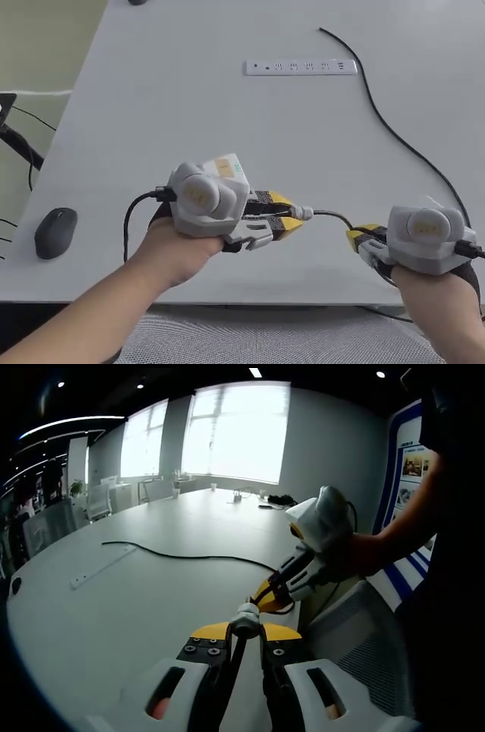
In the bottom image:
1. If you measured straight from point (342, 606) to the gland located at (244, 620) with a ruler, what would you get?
approx. 23.7 cm
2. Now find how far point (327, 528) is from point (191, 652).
approx. 17.6 cm
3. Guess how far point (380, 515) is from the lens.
approx. 145.7 cm
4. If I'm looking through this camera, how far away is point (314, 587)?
approx. 19.4 cm
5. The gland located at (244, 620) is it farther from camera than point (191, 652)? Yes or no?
yes
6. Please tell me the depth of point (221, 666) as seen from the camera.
approx. 6.1 cm
